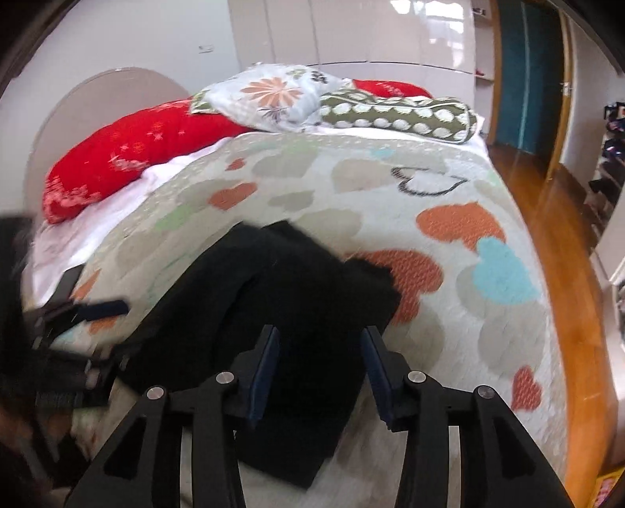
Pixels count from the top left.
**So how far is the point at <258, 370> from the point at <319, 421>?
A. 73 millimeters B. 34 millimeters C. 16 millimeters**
A. 73 millimeters

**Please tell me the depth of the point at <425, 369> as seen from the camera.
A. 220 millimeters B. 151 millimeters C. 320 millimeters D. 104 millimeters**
B. 151 millimeters

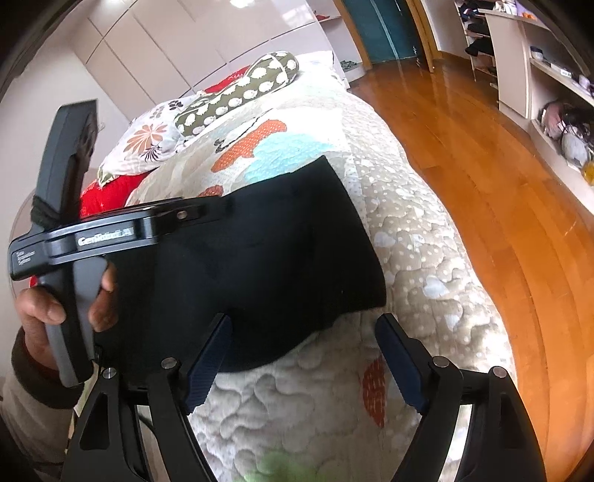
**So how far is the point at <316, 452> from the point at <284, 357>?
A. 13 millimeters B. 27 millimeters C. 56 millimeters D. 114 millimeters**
C. 56 millimeters

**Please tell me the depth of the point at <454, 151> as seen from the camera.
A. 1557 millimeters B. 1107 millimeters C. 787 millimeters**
C. 787 millimeters

